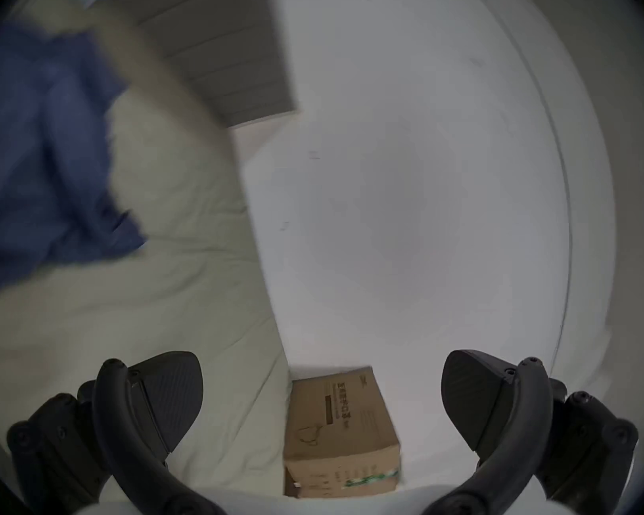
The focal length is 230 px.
(1) How much distance separates the camera from point (132, 183), in meters?
Solution: Point (132, 183) sits about 0.249 meters away.
(2) Checking: how far is point (231, 136) from my camera right now, in meters?
Solution: I'd estimate 0.861 meters.
(3) Let me know whether point (330, 324) is farther from the camera than 0.6 meters. Answer yes or no.
Solution: yes
